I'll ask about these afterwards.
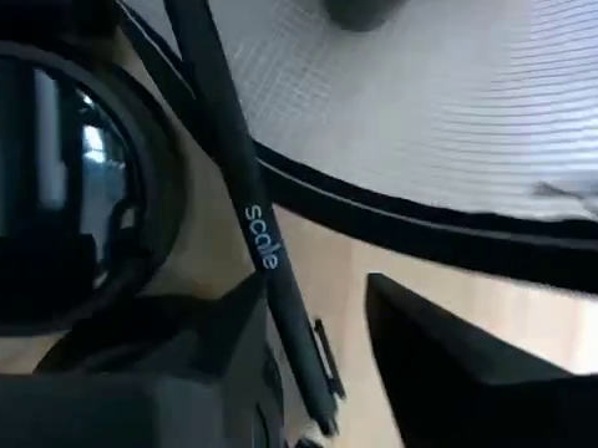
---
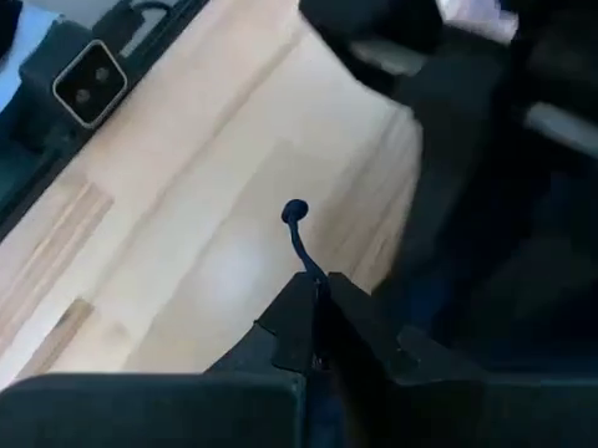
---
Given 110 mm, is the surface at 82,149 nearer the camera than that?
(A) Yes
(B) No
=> B
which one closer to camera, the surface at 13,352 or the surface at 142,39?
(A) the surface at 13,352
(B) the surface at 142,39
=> A
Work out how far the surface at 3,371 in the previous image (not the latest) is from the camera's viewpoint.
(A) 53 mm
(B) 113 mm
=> B
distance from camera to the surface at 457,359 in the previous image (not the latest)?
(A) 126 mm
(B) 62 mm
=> B
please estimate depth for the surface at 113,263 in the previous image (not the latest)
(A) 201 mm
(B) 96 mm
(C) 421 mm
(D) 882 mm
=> B
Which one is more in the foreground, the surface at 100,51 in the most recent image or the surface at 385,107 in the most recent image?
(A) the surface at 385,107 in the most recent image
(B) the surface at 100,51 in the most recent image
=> B
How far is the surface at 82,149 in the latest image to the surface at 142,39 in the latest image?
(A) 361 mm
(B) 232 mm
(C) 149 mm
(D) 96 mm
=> D
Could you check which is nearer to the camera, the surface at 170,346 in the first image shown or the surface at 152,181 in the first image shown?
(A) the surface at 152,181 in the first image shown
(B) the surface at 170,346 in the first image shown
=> B
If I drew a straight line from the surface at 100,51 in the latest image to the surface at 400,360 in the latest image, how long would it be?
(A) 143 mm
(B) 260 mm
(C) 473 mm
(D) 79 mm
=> B
